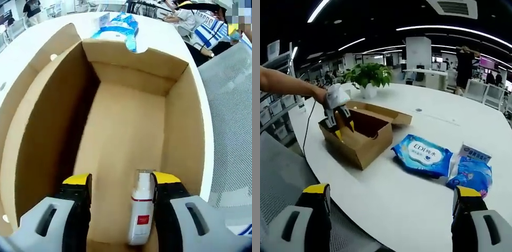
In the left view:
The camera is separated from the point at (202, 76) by 0.259 metres.
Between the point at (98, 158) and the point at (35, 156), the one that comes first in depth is the point at (35, 156).
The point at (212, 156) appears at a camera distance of 0.176 metres.
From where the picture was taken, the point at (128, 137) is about 0.164 metres away.
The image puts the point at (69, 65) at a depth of 0.106 metres.
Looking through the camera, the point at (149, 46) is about 0.113 metres away.
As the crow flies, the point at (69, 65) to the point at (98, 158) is 0.129 metres.
